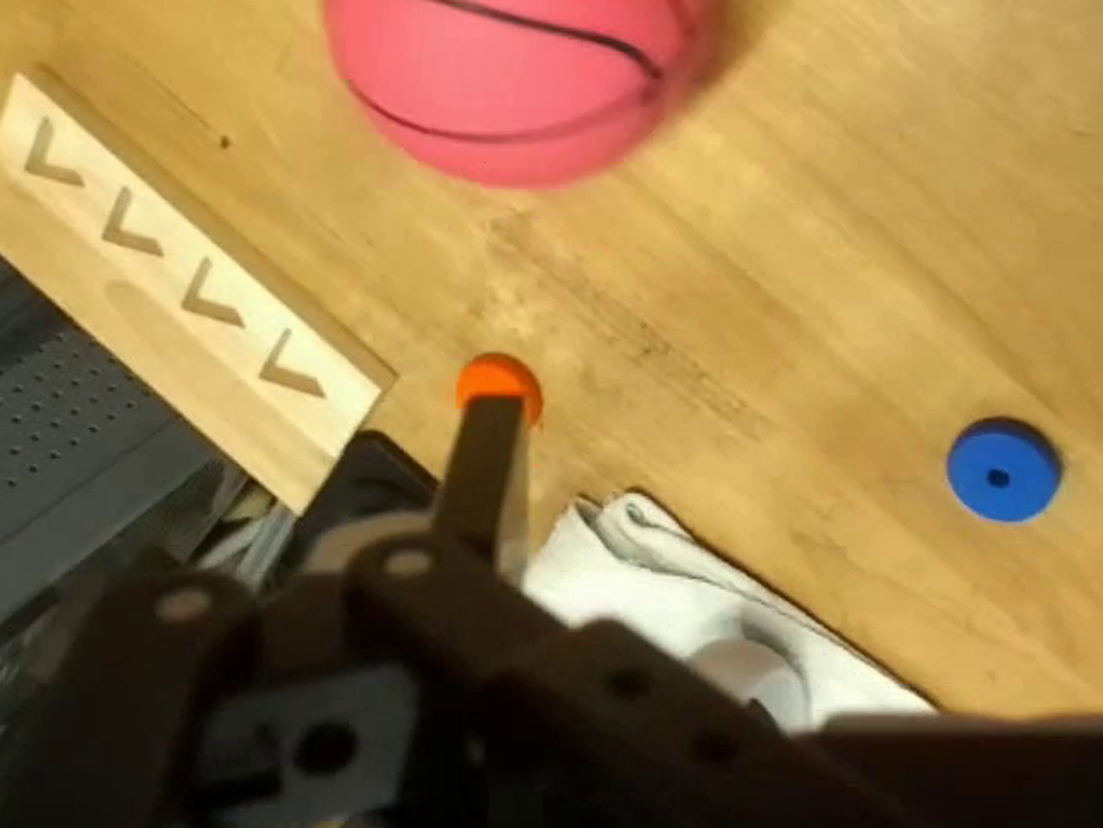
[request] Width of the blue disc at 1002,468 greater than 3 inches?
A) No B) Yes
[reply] A
